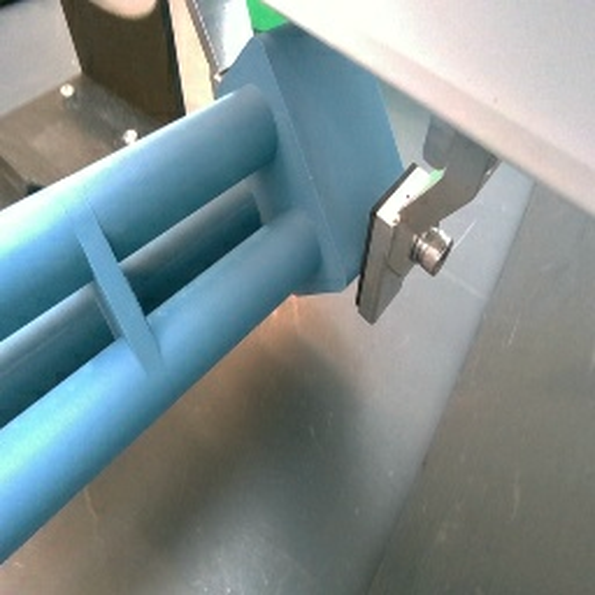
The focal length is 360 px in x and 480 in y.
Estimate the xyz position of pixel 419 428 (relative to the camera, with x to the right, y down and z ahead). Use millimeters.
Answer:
(57, 44, 161)

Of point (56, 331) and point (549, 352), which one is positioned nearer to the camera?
point (56, 331)

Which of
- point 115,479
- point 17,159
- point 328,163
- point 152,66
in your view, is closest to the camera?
point 328,163

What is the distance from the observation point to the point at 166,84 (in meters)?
0.232

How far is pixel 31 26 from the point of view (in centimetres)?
34.9

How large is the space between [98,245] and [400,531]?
4.78 inches

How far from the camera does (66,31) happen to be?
0.347m

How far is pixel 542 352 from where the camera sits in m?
0.142

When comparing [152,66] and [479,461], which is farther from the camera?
[152,66]

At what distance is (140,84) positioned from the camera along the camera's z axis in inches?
9.85

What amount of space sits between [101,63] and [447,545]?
0.313 m

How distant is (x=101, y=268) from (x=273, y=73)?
2.65 inches

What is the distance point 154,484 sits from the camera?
146mm

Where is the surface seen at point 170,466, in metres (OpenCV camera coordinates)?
(-0.050, 0.053, 0.150)

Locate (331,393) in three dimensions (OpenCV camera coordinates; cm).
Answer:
(1.9, 3.4, 16.8)

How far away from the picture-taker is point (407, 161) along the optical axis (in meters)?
0.258

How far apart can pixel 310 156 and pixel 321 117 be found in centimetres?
1.2

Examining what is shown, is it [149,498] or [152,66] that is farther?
[152,66]

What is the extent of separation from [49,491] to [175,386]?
3.4 centimetres

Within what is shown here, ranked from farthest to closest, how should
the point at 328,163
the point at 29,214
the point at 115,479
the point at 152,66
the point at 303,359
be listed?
the point at 152,66
the point at 303,359
the point at 115,479
the point at 328,163
the point at 29,214

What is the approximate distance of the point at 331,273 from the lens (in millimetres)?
131

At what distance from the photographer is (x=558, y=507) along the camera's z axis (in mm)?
101

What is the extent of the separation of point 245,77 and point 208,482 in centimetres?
11.6
